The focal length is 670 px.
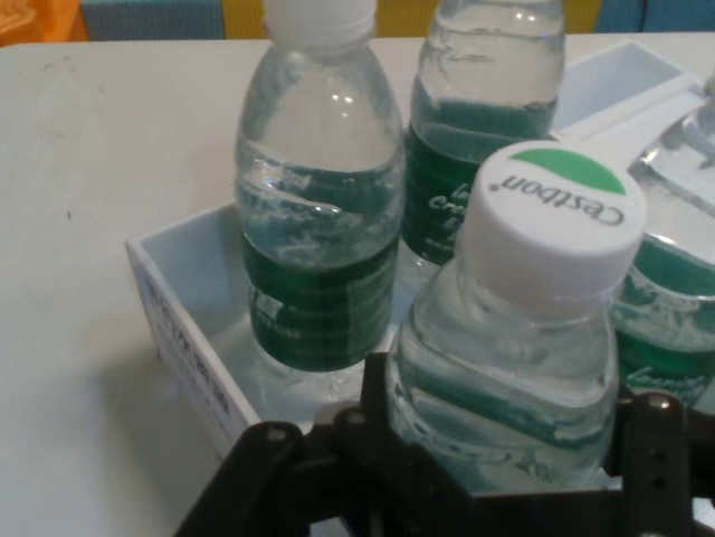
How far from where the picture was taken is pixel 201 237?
0.285 m

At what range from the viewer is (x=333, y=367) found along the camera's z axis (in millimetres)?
279

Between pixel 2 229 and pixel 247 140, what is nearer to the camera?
pixel 247 140

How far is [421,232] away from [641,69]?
0.575ft

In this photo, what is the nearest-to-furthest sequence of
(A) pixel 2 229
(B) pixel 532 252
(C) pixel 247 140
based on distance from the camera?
(B) pixel 532 252, (C) pixel 247 140, (A) pixel 2 229

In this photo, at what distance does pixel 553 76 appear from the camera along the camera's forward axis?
0.272 m

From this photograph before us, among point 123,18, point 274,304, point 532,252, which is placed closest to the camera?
point 532,252

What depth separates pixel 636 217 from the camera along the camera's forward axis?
12.8 cm

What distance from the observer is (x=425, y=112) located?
281 mm

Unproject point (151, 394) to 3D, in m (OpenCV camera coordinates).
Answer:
(-0.094, 0.057, 0.308)

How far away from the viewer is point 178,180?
40.7 cm

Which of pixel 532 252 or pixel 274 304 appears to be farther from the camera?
pixel 274 304

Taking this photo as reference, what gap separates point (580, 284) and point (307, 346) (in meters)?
0.156

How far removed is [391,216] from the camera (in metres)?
0.240

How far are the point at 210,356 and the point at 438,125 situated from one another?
13.1 centimetres

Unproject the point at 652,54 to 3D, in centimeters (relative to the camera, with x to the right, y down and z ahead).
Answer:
(16.2, -11.8, 37.5)

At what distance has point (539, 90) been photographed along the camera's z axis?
0.269 meters

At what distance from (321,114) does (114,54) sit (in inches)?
13.93

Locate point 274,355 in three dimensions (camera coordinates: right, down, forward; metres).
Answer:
(-0.035, 0.036, 0.278)

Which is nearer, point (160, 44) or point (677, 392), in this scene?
point (677, 392)

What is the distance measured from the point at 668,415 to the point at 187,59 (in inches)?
17.70

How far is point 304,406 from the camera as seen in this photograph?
302mm

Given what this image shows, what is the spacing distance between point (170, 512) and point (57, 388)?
0.083 meters
